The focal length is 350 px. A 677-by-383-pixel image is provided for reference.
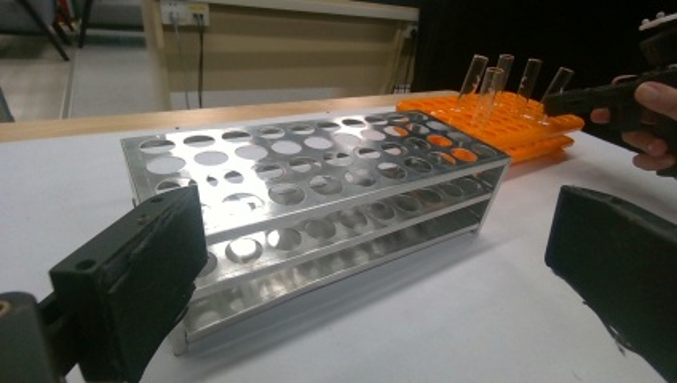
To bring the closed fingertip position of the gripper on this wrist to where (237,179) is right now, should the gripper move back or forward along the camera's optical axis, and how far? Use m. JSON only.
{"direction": "forward", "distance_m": 0.072}

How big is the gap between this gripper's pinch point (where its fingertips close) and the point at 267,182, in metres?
0.088

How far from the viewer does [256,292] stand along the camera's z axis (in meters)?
0.190

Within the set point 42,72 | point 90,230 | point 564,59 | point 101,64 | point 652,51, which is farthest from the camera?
point 101,64

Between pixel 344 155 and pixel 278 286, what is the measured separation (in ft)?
0.292

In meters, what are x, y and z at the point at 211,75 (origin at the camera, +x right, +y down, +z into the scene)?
(-0.551, -0.503, 1.501)

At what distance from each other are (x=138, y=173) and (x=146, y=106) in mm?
2250

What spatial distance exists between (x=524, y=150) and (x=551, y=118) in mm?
73

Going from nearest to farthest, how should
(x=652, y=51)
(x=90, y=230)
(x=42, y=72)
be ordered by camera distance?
(x=90, y=230) → (x=652, y=51) → (x=42, y=72)

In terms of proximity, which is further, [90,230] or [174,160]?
[90,230]

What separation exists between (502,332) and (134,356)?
0.212 m

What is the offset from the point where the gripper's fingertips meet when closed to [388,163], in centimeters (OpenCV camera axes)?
(2.2, -2.0, 10.9)

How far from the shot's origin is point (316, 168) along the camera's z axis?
0.204m

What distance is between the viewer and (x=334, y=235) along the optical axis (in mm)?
197

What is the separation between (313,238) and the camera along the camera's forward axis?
0.628 ft

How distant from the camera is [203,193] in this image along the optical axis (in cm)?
17.1

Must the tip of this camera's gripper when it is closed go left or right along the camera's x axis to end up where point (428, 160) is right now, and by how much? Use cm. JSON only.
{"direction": "right", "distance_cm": 5.1}

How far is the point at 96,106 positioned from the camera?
2.008 metres

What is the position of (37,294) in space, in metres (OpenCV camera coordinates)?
(-0.171, 0.059, 0.196)

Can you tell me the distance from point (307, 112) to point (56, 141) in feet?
1.040

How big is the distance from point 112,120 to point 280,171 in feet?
1.134

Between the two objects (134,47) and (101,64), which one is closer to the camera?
(101,64)

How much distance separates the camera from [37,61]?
2551 mm

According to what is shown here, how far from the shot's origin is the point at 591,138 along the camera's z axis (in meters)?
0.553

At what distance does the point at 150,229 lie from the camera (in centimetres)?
6.9

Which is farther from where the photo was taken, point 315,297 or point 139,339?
point 315,297

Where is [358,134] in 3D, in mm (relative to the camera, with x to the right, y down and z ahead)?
(15, -41, 253)
